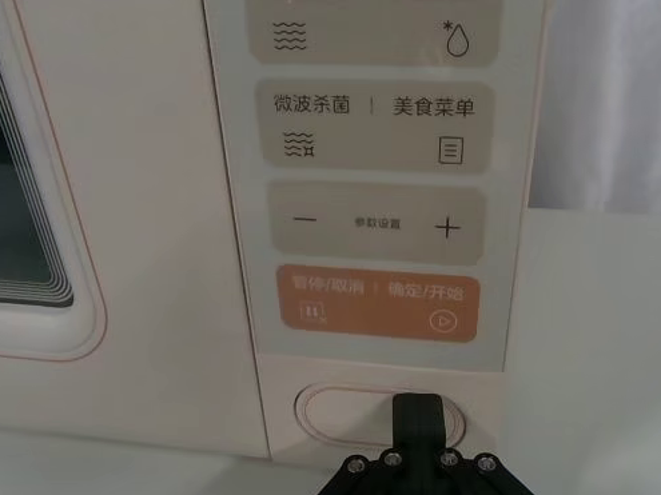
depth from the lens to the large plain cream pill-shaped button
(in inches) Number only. 6.9
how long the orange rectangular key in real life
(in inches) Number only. 2.4
